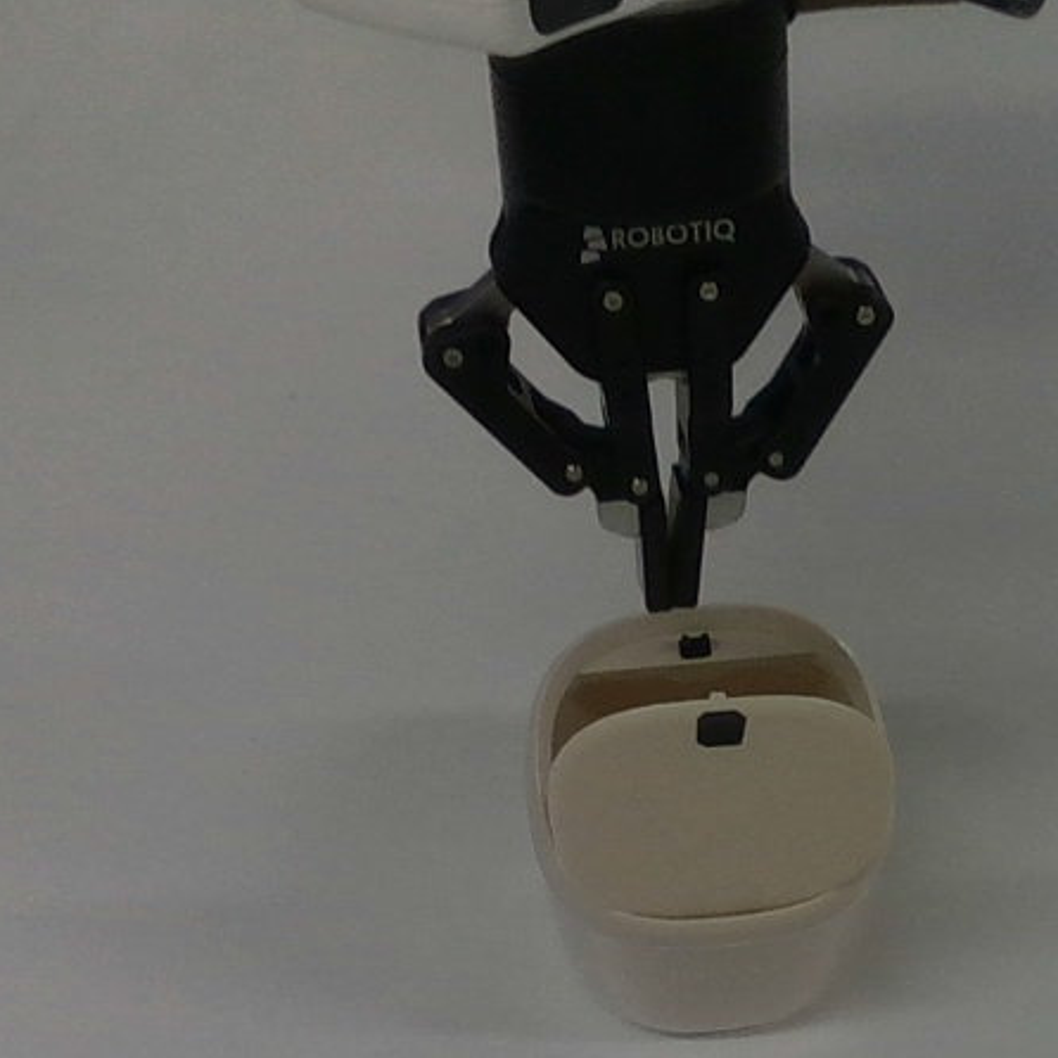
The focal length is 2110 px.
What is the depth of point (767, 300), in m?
0.560
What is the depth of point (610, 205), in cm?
51.3
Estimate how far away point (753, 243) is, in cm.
55.0
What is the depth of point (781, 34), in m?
0.513
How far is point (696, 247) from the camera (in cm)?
54.9
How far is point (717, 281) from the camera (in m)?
0.546
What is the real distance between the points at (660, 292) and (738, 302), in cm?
2.1
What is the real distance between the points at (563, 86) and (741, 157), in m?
0.046
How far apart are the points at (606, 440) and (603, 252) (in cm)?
5.3
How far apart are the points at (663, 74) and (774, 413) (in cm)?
11.0
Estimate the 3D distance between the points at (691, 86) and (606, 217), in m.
0.038
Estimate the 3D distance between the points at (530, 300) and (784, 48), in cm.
9.1
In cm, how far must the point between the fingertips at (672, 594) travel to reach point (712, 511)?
3.3
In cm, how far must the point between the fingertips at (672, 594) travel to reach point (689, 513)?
3.5
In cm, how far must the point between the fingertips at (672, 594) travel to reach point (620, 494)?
4.5
